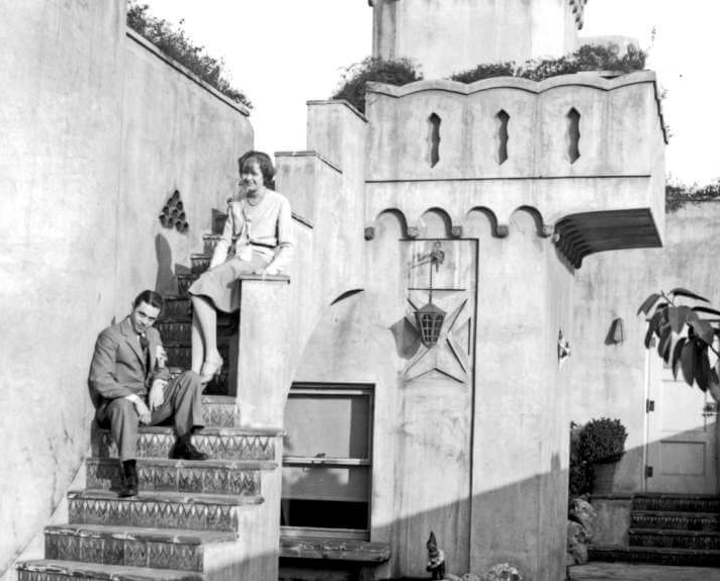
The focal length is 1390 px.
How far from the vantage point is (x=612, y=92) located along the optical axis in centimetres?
1244

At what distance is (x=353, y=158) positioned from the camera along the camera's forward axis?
1272 centimetres

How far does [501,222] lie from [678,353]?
6573mm

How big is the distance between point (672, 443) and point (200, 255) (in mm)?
9180

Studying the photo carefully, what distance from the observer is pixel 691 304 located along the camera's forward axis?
59.7 feet

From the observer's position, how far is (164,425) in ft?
33.3

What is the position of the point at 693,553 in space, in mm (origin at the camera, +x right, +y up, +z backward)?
(4085, -3222, -16862)

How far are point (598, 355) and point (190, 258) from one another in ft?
27.8

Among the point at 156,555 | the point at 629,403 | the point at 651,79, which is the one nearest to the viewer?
the point at 156,555

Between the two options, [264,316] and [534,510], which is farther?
[534,510]

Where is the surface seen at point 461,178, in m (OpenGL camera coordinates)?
(0.94, 1.04, -12.83)

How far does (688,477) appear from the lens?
62.8 ft

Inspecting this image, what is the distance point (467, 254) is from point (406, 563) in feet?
9.61

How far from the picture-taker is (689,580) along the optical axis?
15149 millimetres

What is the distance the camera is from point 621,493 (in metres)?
18.6

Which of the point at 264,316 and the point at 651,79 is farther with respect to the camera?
the point at 651,79

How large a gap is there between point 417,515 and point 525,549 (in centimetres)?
104

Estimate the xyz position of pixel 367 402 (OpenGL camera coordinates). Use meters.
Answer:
(0.07, -1.06, -13.05)

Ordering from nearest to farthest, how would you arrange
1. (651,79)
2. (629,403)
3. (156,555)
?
(156,555), (651,79), (629,403)

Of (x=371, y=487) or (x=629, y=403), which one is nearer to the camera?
(x=371, y=487)

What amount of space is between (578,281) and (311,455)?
781 centimetres

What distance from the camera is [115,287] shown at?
11.0 metres

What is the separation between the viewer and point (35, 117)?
9.64 metres
